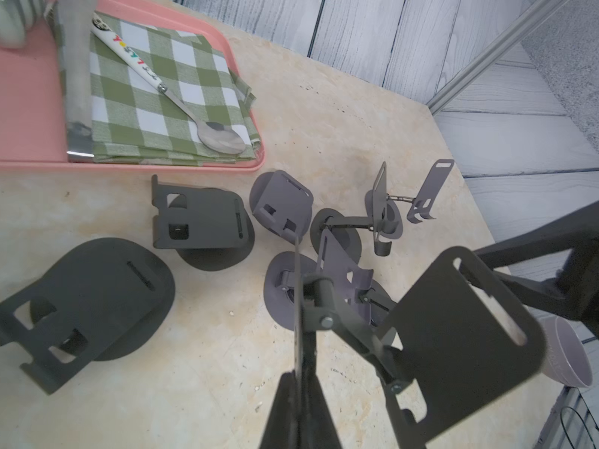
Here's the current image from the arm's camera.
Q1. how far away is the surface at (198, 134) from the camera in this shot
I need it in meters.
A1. Maybe 0.265 meters.

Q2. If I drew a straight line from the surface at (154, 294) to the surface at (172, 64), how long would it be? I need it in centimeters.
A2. About 24.0 centimeters.

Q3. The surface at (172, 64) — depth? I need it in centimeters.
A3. It's 28.4 centimeters away.

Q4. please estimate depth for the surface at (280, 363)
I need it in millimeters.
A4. Estimated at 229 millimeters.

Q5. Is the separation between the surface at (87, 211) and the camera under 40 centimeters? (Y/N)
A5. Y

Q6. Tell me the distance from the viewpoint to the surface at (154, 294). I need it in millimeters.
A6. Close to 184 millimeters.

